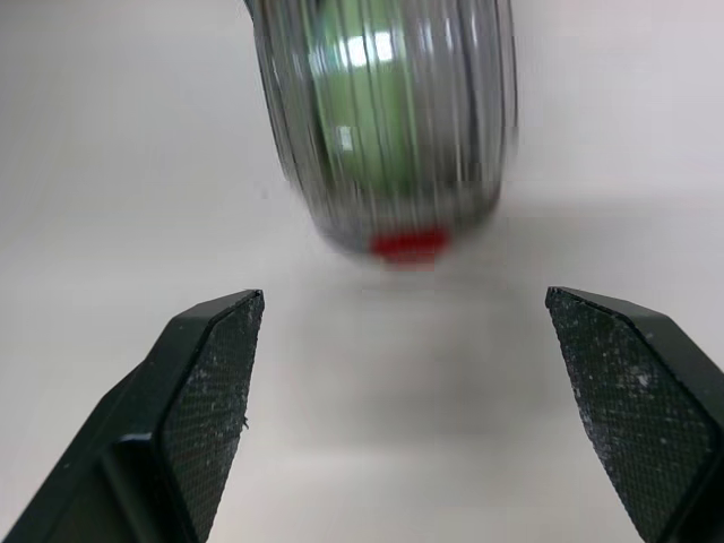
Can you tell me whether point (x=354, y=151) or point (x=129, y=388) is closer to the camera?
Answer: The nearer one is point (x=129, y=388).
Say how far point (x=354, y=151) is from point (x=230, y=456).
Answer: About 7.2 cm, straight-line.
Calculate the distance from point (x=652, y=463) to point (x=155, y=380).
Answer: My estimate is 7.4 cm.
